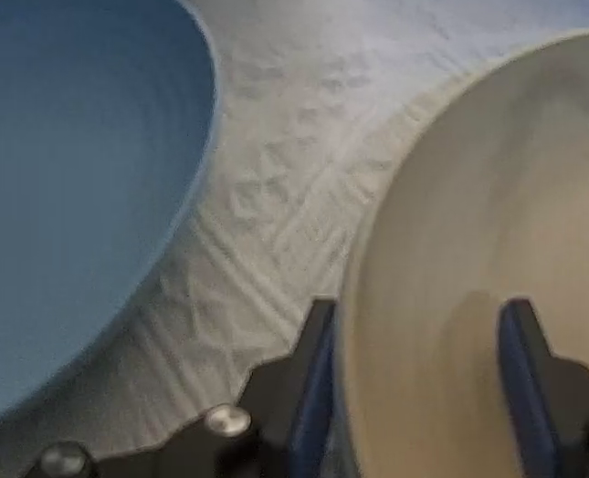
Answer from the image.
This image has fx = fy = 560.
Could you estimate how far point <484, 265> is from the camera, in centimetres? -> The depth of point <484, 265> is 13.1 cm.
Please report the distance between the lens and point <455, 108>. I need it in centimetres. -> In this image, the depth of point <455, 108> is roughly 12.5 cm.
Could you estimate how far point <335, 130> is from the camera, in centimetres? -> Point <335, 130> is at a depth of 17.4 cm.
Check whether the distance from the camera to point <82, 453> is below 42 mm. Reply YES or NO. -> NO
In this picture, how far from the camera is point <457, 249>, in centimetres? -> The camera is separated from point <457, 249> by 12.9 cm.
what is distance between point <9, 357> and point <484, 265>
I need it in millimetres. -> distance from point <9, 357> to point <484, 265> is roughly 130 mm
